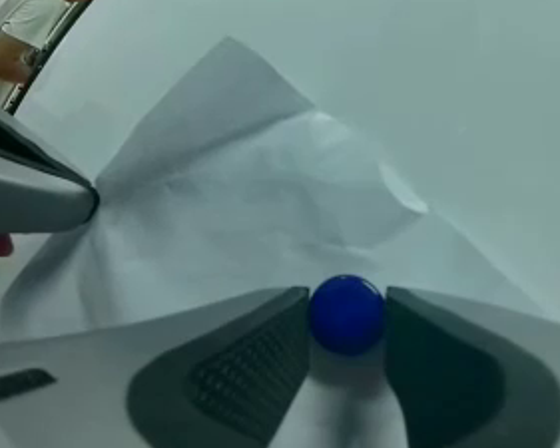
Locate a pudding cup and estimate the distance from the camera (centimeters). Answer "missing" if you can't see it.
missing

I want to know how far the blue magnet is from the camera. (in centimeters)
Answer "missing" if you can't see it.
12.0cm

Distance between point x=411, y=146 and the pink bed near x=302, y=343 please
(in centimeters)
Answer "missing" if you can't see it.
missing

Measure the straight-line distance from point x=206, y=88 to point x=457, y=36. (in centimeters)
14.3cm

